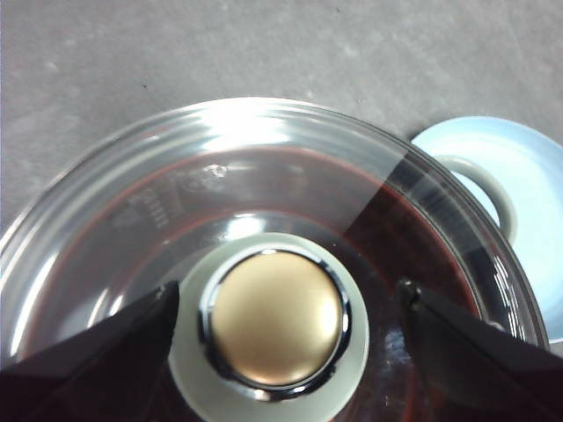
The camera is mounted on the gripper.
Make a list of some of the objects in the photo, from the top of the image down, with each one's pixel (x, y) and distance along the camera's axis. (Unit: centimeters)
1. light blue plate: [514, 170]; 37.5 cm
2. gray ring: [501, 201]; 22.7 cm
3. gray ring: [215, 398]; 12.8 cm

